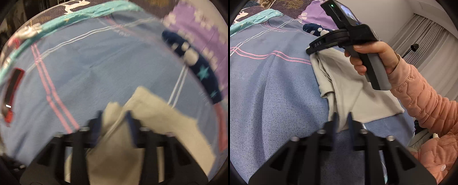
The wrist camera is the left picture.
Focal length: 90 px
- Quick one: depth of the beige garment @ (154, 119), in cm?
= 11.3
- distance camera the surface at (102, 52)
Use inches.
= 7.6
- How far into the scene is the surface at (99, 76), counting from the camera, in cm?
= 15.4
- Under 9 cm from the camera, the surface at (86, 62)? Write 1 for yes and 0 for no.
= 0
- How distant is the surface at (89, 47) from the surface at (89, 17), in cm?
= 22.3
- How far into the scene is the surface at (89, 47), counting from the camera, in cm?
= 20.1
